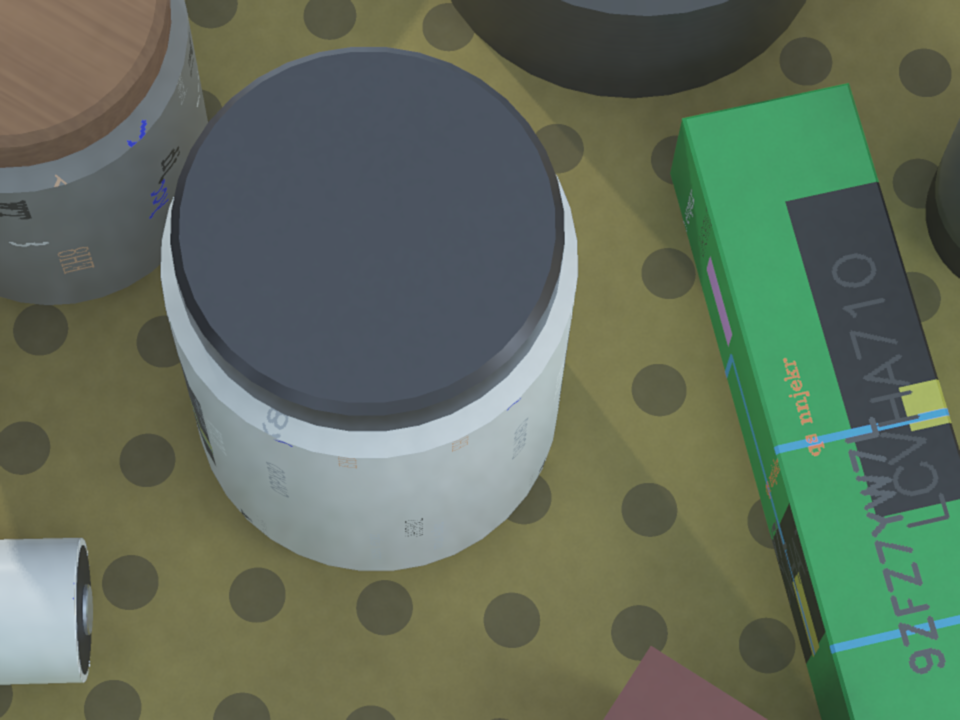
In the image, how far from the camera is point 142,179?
2.073 feet

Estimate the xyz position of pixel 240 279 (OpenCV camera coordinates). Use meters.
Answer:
(-0.048, -0.016, 0.560)

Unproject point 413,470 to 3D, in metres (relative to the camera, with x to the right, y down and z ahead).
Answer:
(-0.014, 0.023, 0.582)

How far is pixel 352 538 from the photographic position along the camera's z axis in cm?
63.1

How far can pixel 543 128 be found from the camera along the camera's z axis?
0.701 m

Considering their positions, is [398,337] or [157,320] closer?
[398,337]

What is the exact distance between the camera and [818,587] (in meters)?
0.628

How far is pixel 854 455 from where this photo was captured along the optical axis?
25.13 inches

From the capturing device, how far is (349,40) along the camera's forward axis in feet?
2.322

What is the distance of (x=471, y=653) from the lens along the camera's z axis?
2.163 feet

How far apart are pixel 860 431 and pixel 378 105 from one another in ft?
0.472

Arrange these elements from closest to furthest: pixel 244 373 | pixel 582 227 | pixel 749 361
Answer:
pixel 244 373
pixel 749 361
pixel 582 227

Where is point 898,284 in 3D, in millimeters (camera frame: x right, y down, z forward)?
(97, -17, 651)

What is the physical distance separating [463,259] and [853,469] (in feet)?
0.407

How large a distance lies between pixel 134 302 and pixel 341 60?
0.132 meters

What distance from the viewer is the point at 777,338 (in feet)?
2.122

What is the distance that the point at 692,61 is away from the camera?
2.258ft

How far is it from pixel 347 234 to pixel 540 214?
0.039 metres

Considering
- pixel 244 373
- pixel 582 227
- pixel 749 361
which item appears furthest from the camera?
pixel 582 227

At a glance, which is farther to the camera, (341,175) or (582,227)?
(582,227)

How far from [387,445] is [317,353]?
26 mm

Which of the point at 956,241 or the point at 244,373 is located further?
the point at 956,241
